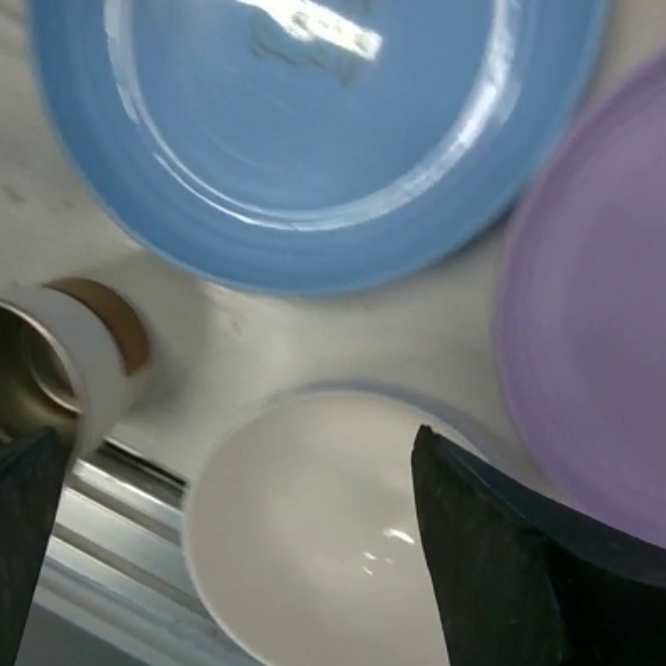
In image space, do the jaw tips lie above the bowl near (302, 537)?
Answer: Yes.
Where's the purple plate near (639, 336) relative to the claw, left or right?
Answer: Right.
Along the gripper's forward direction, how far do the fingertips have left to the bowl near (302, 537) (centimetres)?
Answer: About 5.0 cm along the axis.
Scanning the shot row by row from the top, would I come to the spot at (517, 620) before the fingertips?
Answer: No.
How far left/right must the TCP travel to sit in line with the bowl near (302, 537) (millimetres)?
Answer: My estimate is 25 mm right.
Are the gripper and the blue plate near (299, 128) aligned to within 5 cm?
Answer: yes
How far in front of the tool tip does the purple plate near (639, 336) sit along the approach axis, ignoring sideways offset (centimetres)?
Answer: Looks like 8.9 cm.
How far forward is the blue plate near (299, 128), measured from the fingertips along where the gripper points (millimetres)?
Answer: Approximately 153 mm.
